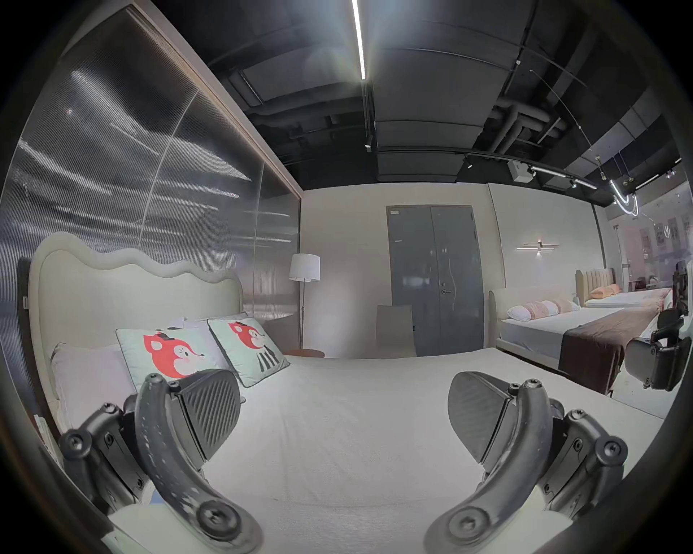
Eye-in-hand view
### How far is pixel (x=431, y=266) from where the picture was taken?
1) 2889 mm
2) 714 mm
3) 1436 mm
1

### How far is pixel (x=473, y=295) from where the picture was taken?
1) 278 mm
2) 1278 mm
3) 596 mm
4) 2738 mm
4

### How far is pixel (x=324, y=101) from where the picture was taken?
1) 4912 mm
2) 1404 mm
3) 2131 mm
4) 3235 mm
3

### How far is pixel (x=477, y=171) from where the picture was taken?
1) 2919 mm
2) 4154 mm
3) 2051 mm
1

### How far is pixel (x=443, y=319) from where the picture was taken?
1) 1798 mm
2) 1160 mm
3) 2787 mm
3

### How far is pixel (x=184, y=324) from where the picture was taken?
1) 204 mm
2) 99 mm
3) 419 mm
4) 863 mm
4

